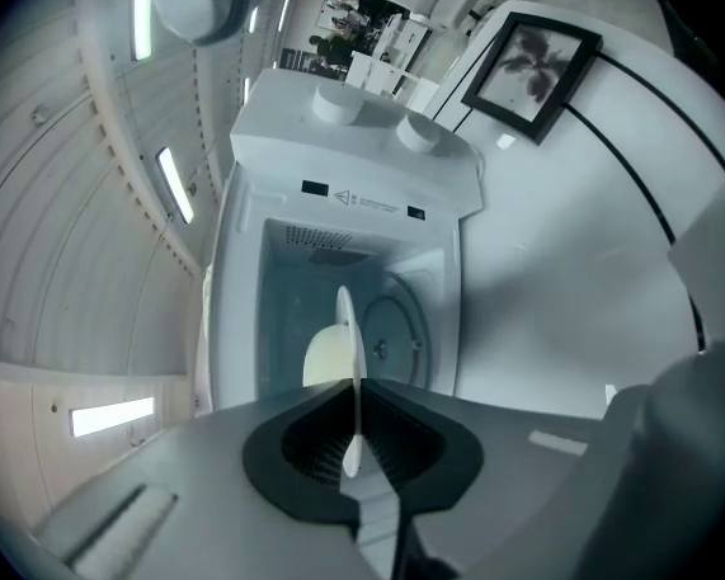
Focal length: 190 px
Measured from the camera, the surface at (507, 367) is 176 millimeters away.
The distance from the surface at (332, 193) to the surface at (288, 231) is 53 millimeters.
The camera's distance to the surface at (446, 277) comes out to 222 millimeters.
Compared with the surface at (332, 193), the surface at (498, 309) is farther from the lens by 29 millimeters.
The direct distance between the surface at (446, 277) and the surface at (526, 361) works out to 129 millimeters.
The surface at (526, 361) appears at a camera distance of 155 millimeters.
The depth of the surface at (326, 130) is 127 millimeters.
The camera's distance to the surface at (288, 231) comes out to 167 millimeters.
